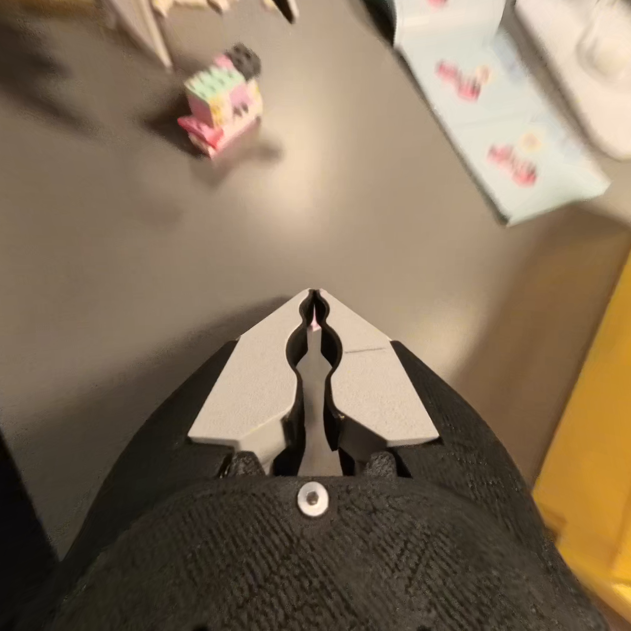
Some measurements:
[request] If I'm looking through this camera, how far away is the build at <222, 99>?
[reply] 15.8 centimetres
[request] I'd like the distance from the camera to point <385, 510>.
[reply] 4.8 centimetres
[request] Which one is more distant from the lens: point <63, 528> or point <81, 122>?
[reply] point <81, 122>
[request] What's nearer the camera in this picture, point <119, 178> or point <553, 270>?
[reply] point <119, 178>
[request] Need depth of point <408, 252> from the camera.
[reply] 18.6 centimetres
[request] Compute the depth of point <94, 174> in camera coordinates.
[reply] 16.4 centimetres
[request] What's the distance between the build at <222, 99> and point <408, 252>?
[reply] 15.1 centimetres
